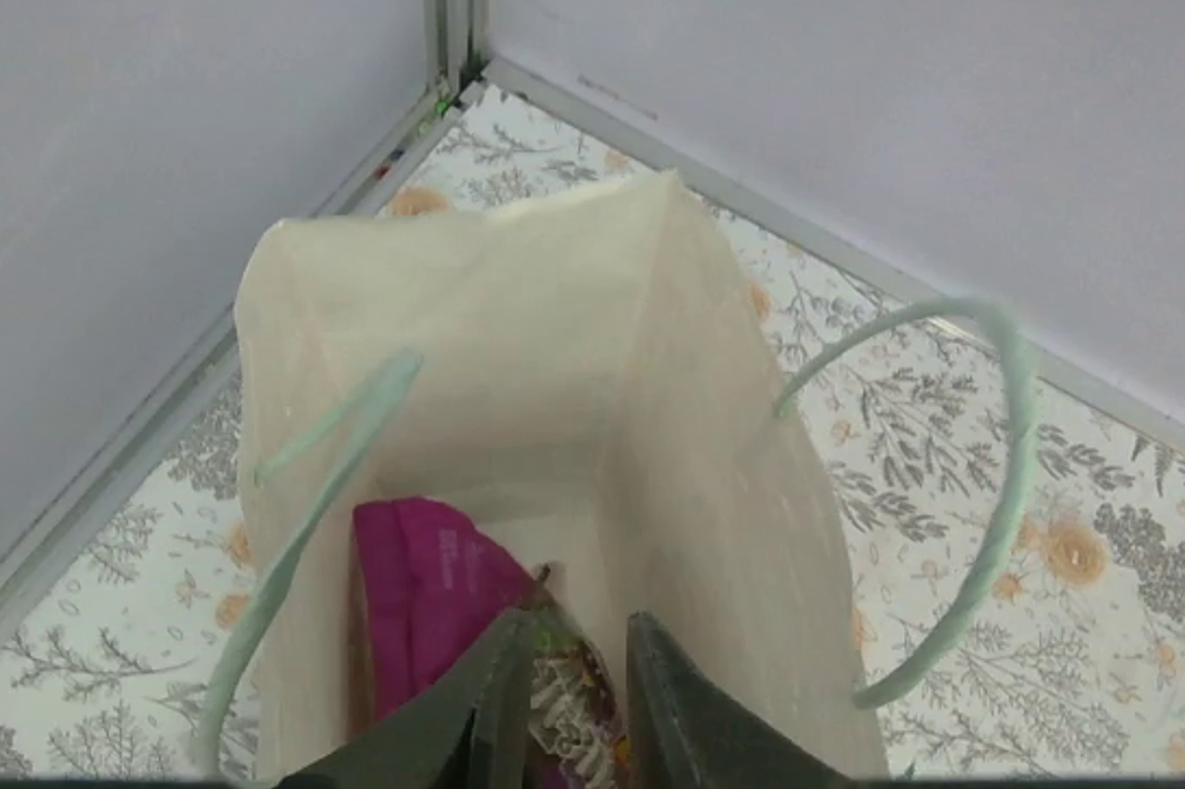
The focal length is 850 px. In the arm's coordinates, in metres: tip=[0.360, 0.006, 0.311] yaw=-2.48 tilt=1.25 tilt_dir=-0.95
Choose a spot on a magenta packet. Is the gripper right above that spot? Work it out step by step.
Magenta packet: at (414, 600)
Going straight down, the gripper lands at: (501, 772)
Gap right in the image ≈ -0.040 m
Gap up in the image ≈ 0.051 m
Image right, in the arm's axes = (cos(yaw), sin(yaw)) = (cos(-2.48), sin(-2.48)) = (-0.789, -0.614)
Image up, in the arm's axes = (-sin(yaw), cos(yaw)) = (0.614, -0.789)
Move = gap right * image right + gap up * image up = -0.040 * (-0.789, -0.614) + 0.051 * (0.614, -0.789) = (0.063, -0.016) m
Goal = tip + move = (0.360, 0.006) + (0.063, -0.016) = (0.423, -0.010) m
Distance to move = sqrt(0.063^2 + (-0.016)^2) = 0.065 m
Lined up (within 0.02 m)? 0.065 >= 0.02, so no
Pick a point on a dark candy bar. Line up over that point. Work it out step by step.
Dark candy bar: at (575, 727)
Going straight down, the gripper lands at: (501, 772)
Gap right in the image ≈ 0.024 m
Gap up in the image ≈ 0.009 m
Image right, in the arm's axes = (cos(yaw), sin(yaw)) = (cos(-2.48), sin(-2.48)) = (-0.789, -0.614)
Image up, in the arm's axes = (-sin(yaw), cos(yaw)) = (0.614, -0.789)
Move = gap right * image right + gap up * image up = 0.024 * (-0.789, -0.614) + 0.009 * (0.614, -0.789) = (-0.013, -0.022) m
Goal = tip + move = (0.360, 0.006) + (-0.013, -0.022) = (0.347, -0.016) m
Distance to move = sqrt((-0.013)^2 + (-0.022)^2) = 0.026 m
Lined up already (within 0.02 m)? 0.026 >= 0.02, so no
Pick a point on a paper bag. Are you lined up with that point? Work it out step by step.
Paper bag: at (551, 340)
Going straight down, the gripper lands at: (501, 772)
Gap right in the image ≈ 0.003 m
Gap up in the image ≈ 0.131 m
Image right, in the arm's axes = (cos(yaw), sin(yaw)) = (cos(-2.48), sin(-2.48)) = (-0.789, -0.614)
Image up, in the arm's axes = (-sin(yaw), cos(yaw)) = (0.614, -0.789)
Move = gap right * image right + gap up * image up = 0.003 * (-0.789, -0.614) + 0.131 * (0.614, -0.789) = (0.078, -0.105) m
Goal = tip + move = (0.360, 0.006) + (0.078, -0.105) = (0.438, -0.099) m
Distance to move = sqrt(0.078^2 + (-0.105)^2) = 0.131 m
Lined up (within 0.02 m)? 0.131 >= 0.02, so no
